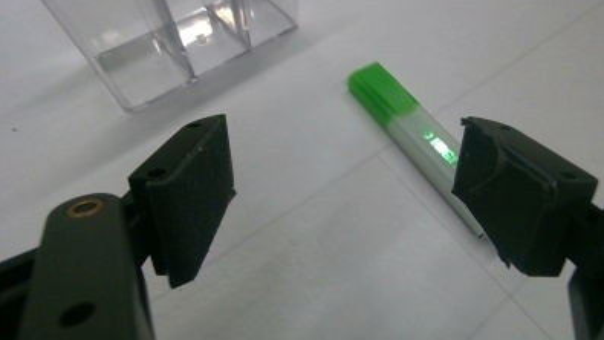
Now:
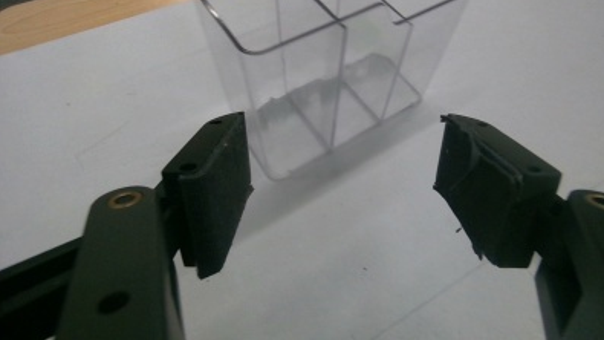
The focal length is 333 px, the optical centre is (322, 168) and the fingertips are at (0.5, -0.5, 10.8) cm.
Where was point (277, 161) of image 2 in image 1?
[135, 94]
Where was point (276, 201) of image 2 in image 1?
[132, 133]
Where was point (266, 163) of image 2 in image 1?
[122, 97]
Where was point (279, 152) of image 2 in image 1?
[137, 85]
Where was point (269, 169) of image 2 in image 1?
[126, 102]
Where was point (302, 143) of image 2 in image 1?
[163, 74]
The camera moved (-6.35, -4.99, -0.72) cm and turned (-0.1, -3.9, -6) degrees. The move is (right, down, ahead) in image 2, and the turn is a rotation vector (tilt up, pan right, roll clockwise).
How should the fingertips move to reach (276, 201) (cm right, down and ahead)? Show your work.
In image 1: (132, 133)
Lens distortion: small
Without the rotation = (132, 133) rotated by (0.1, 3.9, 6) degrees = (165, 116)
Disparity in x = 165 − 276 = -111 px
Pixels from centre = 165 − 322 = -157 px
Depth = (focal length × move right − pixels from centre × move ahead) ÷ disparity = (333 × (-6.35) − (-157) × (-0.72)) ÷ (-111) = (-2114.55 − 113.04) ÷ (-111) = -2227.59 ÷ (-111) = 20.1 cm
Right of the camera = (x − centre x) × depth ÷ focal length = (276 − 322) × 20.1 ÷ 333 = -2.8 cm
Down from the camera = (y − centre y) × depth ÷ focal length = (201 − 168) × 20.1 ÷ 333 = 2.0 cm
Offset = (right, down, depth) − fingertips = (-2.8, 2.0, 20.1) − (0.5, -0.5, 10.8) = (-3.3, 2.5, 9.3) cm
Would closing now pinch that exact spot? no
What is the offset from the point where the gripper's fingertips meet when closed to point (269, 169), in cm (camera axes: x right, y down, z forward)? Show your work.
In image 1: (126, 102)
Lens distortion: small
Without the rotation = (126, 102) rotated by (0.1, 3.9, 6) degrees = (163, 85)
Disparity in x = 163 − 269 = -106 px
Pixels from centre = 163 − 322 = -159 px
Depth = (focal length × move right − pixels from centre × move ahead) ÷ disparity = (333 × (-6.35) − (-159) × (-0.72)) ÷ (-106) = (-2114.55 − 114.48) ÷ (-106) = -2229.03 ÷ (-106) = 21.0 cm
Right of the camera = (x − centre x) × depth ÷ focal length = (269 − 322) × 21.0 ÷ 333 = -3.3 cm
Down from the camera = (y − centre y) × depth ÷ focal length = (169 − 168) × 21.0 ÷ 333 = 0.1 cm
Offset = (right, down, depth) − fingertips = (-3.3, 0.1, 21.0) − (0.5, -0.5, 10.8) = (-3.8, 0.6, 10.2) cm
Would closing now pinch that exact spot? no
